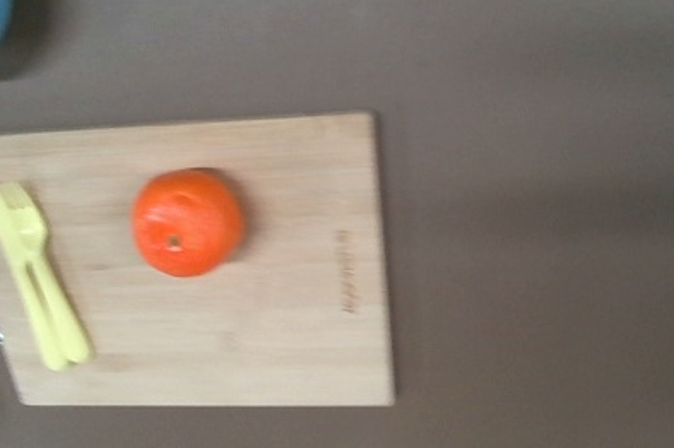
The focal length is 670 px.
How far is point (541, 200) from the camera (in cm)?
48.2
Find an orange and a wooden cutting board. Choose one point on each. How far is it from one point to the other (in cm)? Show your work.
Orange: pixel (189, 223), depth ~ 44.0 cm
Wooden cutting board: pixel (283, 320), depth ~ 52.9 cm
Offset in the image plane ~ 8.7 cm
Depth offset = 52.9 - 44.0 = 8.9 cm
Total distance = sqrt(offset in the image plane**2 + depth offset**2) = sqrt(8.7**2 + 8.9**2) = 12.4 cm
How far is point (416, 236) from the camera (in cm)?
50.2
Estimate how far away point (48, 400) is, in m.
0.584
